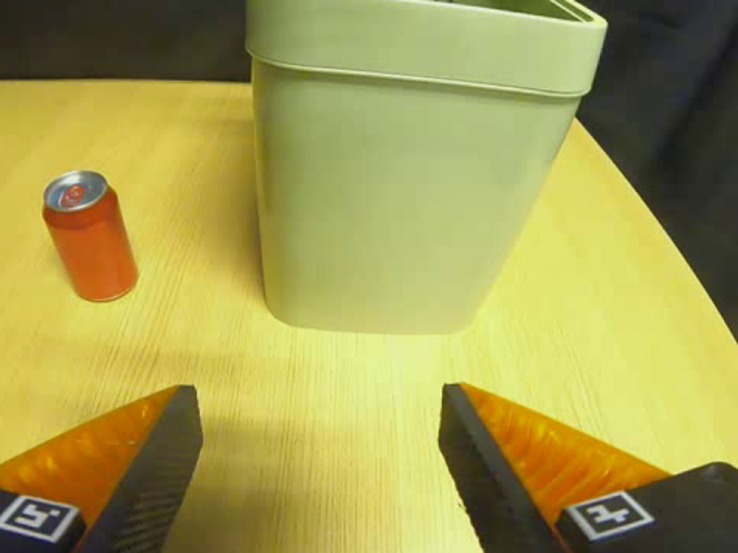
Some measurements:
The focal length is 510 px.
**What's the depth to the spot at pixel (287, 516)?**
Around 291 mm.

**Judging from the image, how far is the spot at pixel (120, 350) from the spot at pixel (417, 498)?**
About 255 mm.

**Which object, the spot at pixel (160, 242) or the spot at pixel (417, 498), has more distance to the camera?**
The spot at pixel (160, 242) lies farther out.

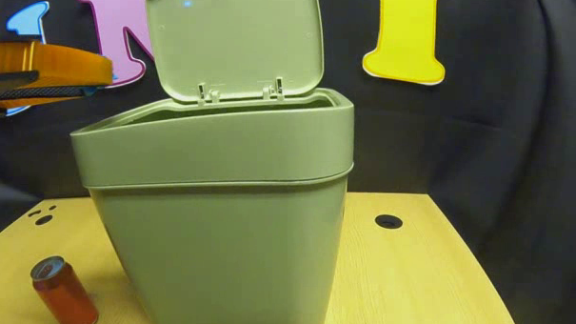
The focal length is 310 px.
**What's the depth to the spot at pixel (237, 72)?**
Around 332 mm.

**Judging from the image, how far is the spot at pixel (49, 135) from the spot at pixel (223, 54)?**
About 556 mm.

**Which object, the spot at pixel (49, 135) or the spot at pixel (163, 223), has more distance to the camera?**
The spot at pixel (49, 135) lies farther out.

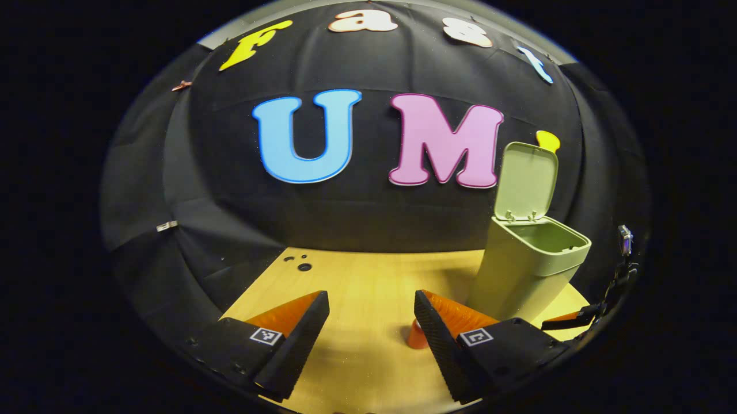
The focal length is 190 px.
**What's the depth to the spot at pixel (386, 210)?**
Around 582 mm.

**Judging from the image, how far is the spot at pixel (478, 180) from the spot at pixel (457, 233)?**
About 232 mm.

**Which object, the spot at pixel (478, 180) or the spot at pixel (361, 234), has more distance to the camera?**
The spot at pixel (361, 234) lies farther out.

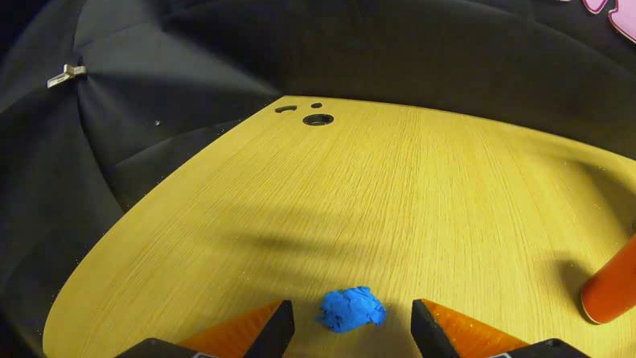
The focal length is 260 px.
**What's the depth to the spot at pixel (371, 273)?**
Around 179 mm.

**Judging from the image, how far is the spot at pixel (371, 273) from the spot at pixel (417, 102)?**
About 387 mm.

**Which object, the spot at pixel (449, 92) or the spot at pixel (560, 214), has more distance to the camera?**
The spot at pixel (449, 92) lies farther out.

